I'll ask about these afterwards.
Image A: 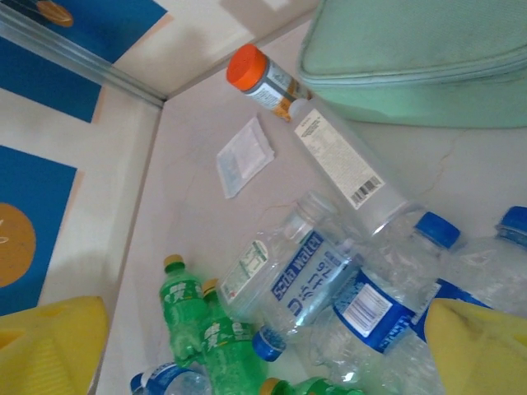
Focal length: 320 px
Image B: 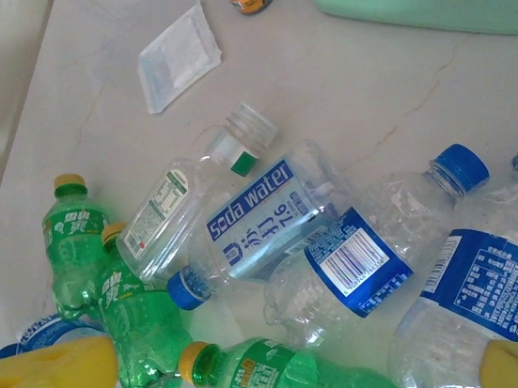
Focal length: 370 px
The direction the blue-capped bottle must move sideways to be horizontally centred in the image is left.
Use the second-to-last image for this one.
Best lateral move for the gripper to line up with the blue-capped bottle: right.
